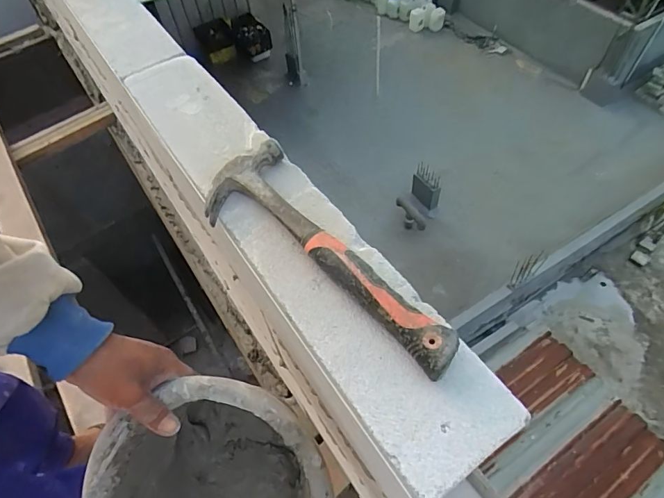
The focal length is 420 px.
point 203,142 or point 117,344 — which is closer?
point 117,344

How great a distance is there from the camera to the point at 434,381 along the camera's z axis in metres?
0.307

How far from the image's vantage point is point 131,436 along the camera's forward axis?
0.432 m

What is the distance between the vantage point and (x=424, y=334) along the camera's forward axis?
0.304m

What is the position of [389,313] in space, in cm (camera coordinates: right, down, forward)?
(4.3, 4.8, 31.8)

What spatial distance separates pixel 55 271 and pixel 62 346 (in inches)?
2.67

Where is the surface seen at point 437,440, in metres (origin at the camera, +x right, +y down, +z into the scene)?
(0.072, 0.130, 0.290)

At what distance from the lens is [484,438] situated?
0.944 ft

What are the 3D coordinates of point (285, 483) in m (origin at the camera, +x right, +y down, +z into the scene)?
(-0.059, 0.297, 0.537)

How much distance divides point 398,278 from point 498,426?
132 millimetres

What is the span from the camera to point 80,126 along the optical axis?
172.5cm

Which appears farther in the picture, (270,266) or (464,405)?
(270,266)

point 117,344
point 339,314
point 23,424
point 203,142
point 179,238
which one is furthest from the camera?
point 179,238

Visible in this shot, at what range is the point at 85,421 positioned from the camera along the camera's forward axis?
37.96 inches

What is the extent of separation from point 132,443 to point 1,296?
199mm

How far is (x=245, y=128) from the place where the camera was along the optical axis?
0.479 m

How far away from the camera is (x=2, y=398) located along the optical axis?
2.284 ft

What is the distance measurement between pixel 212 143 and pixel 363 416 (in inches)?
13.05

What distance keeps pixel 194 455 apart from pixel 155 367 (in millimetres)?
225

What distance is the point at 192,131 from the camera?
48.9cm

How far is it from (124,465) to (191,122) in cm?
38.8

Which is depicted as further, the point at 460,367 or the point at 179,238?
the point at 179,238

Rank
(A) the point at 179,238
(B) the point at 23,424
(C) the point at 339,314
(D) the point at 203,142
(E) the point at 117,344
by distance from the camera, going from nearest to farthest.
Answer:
(C) the point at 339,314 < (E) the point at 117,344 < (D) the point at 203,142 < (B) the point at 23,424 < (A) the point at 179,238
